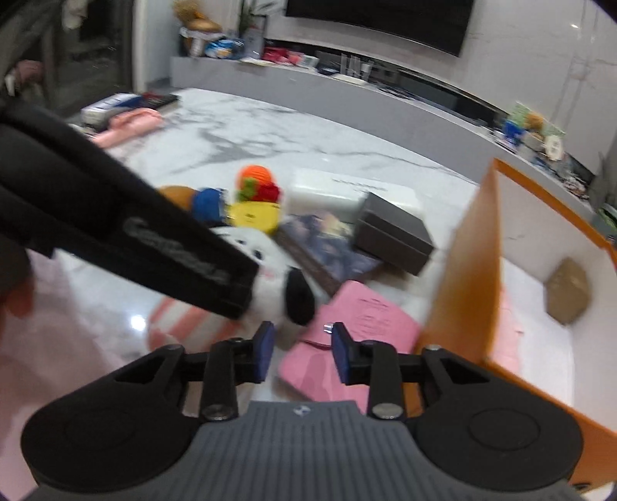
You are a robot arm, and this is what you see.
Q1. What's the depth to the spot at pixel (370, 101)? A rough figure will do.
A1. approximately 145 cm

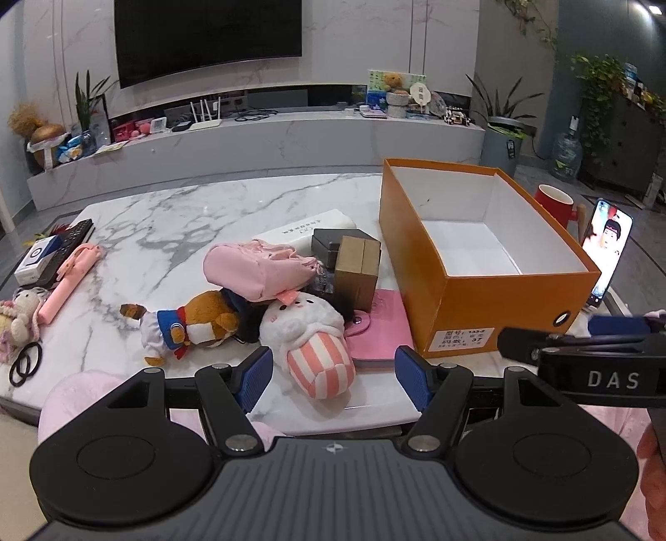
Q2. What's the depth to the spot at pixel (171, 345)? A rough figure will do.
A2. approximately 27 cm

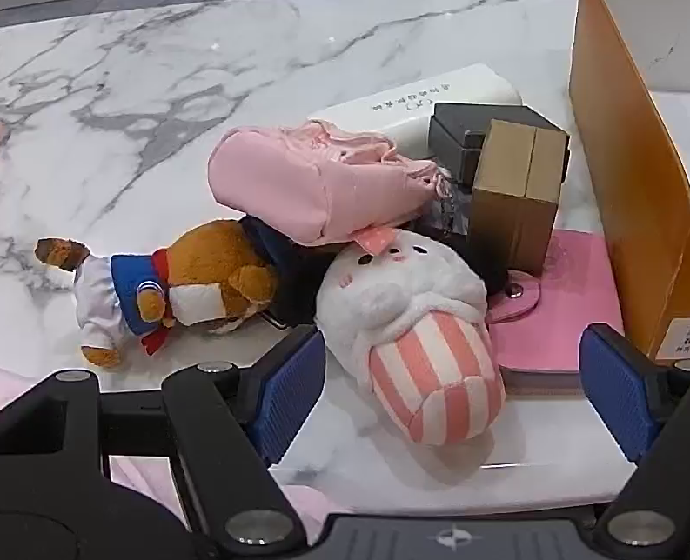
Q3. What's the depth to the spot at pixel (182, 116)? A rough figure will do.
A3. approximately 52 cm

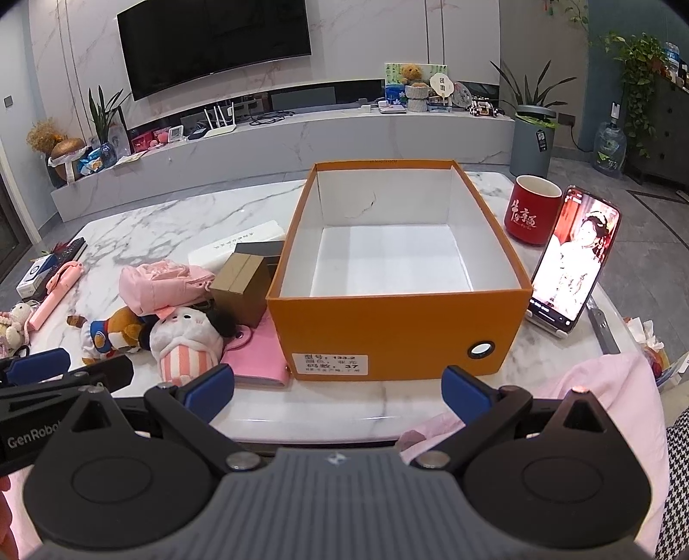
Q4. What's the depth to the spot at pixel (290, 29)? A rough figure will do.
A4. approximately 132 cm

